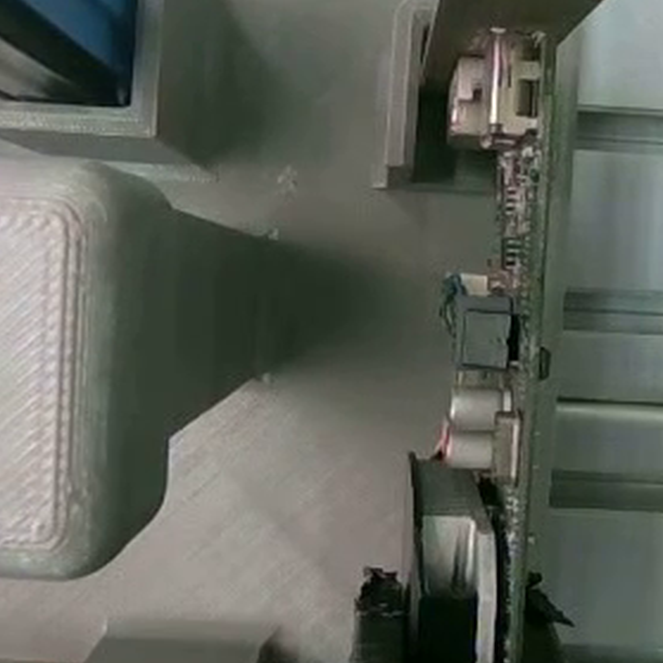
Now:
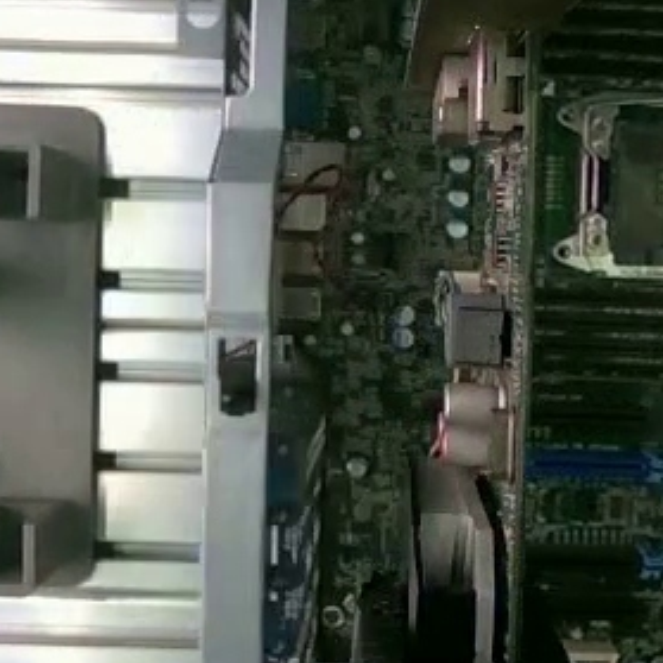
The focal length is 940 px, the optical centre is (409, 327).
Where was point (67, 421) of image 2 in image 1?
hidden
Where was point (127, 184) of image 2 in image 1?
[625, 130]
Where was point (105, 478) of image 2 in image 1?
out of view
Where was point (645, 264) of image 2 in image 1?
out of view
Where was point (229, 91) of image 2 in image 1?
out of view
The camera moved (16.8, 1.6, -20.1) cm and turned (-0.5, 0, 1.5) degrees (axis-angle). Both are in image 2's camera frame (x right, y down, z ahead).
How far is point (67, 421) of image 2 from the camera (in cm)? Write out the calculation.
Match in image 1: hidden, so can't triangulate
Estimated depth ≈ 40.5 cm
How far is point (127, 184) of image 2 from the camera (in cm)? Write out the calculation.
Match in image 1: (625, 130)
Lens distortion: small
Corrected for the turn = (625, 130) rotated by (0.5, 0, -1.5) degrees = (620, 116)
Shift in x = 620 - 127 = 493 px
Pixels from centre = 620 - 409 = 211 px
Depth = (focal length * move right - pixels from centre * move ahead) / shift = (940 * 16.8 - 211 * (-20.1)) / 493 = (15792 - (-4241.1)) / 493 = 20033.1 / 493 = 40.6 cm
